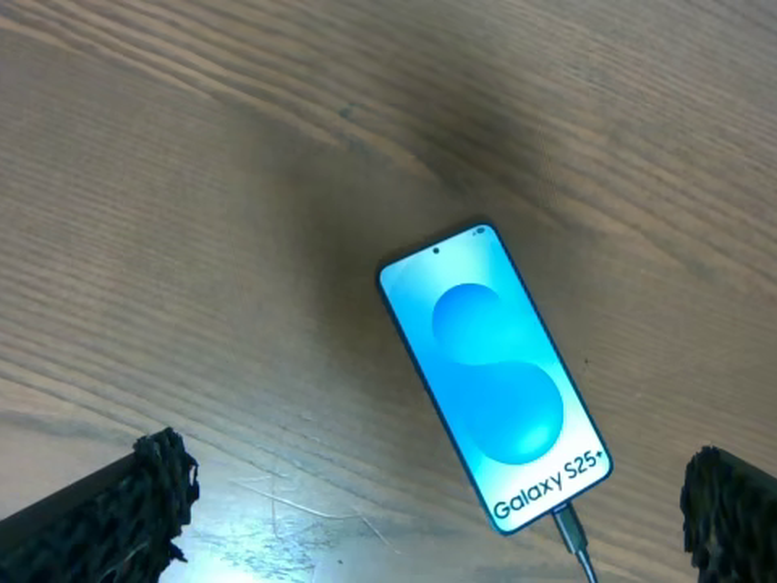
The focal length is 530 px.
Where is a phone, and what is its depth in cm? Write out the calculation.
Pixel: (528, 444)
Edge pixels: (429, 245), (559, 506)
Apparent size = sqrt((559 - 429)^2 + (506 - 245)^2) = 292 px
Actual size: about 15.6 cm
Depth = focal length * actual size / apparent size = 530 * 15.6 / 292 = 28.3 cm
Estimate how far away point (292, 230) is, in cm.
29.1
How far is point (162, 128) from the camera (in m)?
0.289
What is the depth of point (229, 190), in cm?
28.9
